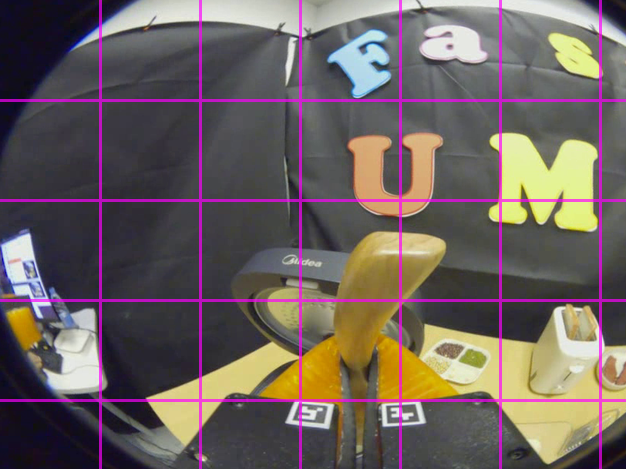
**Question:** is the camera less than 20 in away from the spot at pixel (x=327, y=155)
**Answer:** no

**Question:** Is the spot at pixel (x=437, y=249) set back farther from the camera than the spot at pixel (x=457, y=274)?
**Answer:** no

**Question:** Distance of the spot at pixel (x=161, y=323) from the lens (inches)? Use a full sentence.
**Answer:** From the lens, the spot at pixel (x=161, y=323) is about 37.1 in away.

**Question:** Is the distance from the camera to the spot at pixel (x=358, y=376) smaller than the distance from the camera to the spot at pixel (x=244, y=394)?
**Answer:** no

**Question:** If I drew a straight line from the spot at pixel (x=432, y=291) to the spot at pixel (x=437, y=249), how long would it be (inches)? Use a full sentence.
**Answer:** The distance separating the spot at pixel (x=432, y=291) and the spot at pixel (x=437, y=249) is roughly 28.8 in.

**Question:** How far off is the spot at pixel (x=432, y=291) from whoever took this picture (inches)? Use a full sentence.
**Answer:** The spot at pixel (x=432, y=291) is at a depth of 27.6 in.

